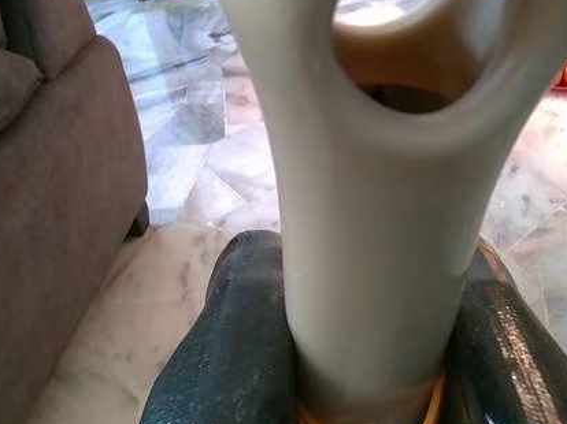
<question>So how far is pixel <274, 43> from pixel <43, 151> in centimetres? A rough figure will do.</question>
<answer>Approximately 91 cm</answer>
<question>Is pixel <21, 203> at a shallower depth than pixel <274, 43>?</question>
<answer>No</answer>
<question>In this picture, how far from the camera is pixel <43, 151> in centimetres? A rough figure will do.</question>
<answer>Approximately 89 cm</answer>
